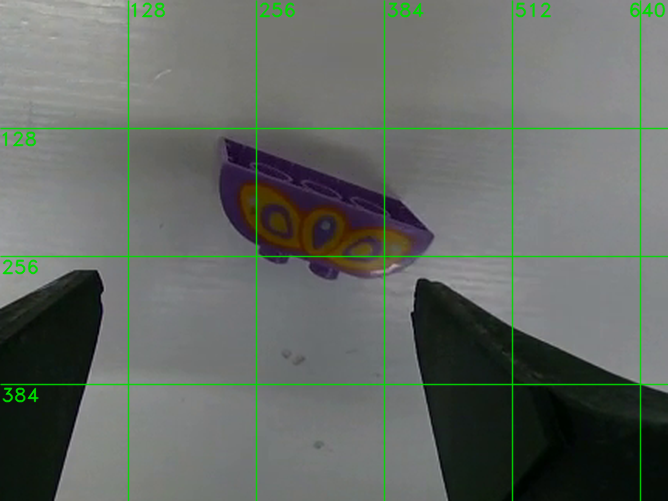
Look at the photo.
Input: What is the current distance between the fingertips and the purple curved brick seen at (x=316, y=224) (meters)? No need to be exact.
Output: 0.03 m
